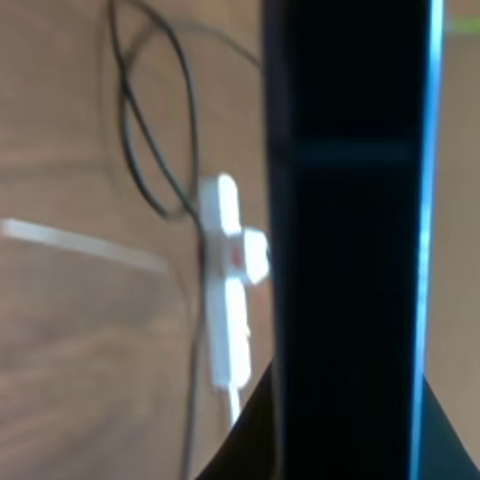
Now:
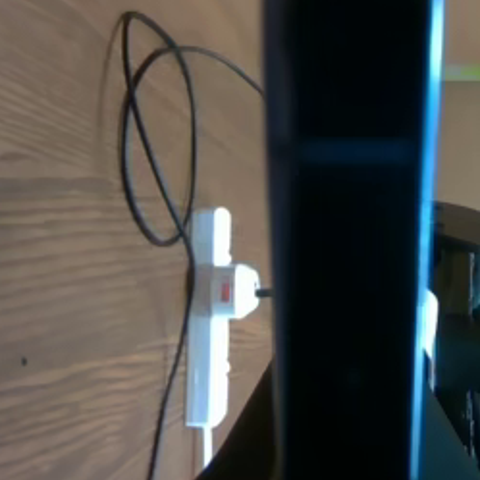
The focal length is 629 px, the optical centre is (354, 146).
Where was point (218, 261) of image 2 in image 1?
[227, 227]
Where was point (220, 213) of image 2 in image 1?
[225, 181]
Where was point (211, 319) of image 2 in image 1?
[225, 284]
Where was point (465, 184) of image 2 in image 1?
[464, 136]
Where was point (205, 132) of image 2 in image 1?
[203, 105]
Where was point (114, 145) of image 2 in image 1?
[114, 124]
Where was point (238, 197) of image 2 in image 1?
[241, 167]
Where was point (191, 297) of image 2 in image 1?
[204, 265]
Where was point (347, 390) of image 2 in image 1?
on the gripper
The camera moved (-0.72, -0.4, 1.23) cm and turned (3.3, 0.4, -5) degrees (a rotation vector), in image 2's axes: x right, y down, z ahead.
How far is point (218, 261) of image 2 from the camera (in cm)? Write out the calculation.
In image 1: (227, 227)
Lens distortion: small
Without the rotation = (227, 227) rotated by (-3.3, -0.4, 5) degrees = (213, 253)
Parallax in y = 253 - 261 = -8 px, too small to triangulate
Estimated depth ~ 61.5 cm
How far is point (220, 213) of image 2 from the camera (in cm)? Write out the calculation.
In image 1: (225, 181)
Lens distortion: small
Without the rotation = (225, 181) rotated by (-3.3, -0.4, 5) degrees = (216, 206)
Parallax in y = 206 - 213 = -7 px, too small to triangulate
Estimated depth ~ 63.3 cm
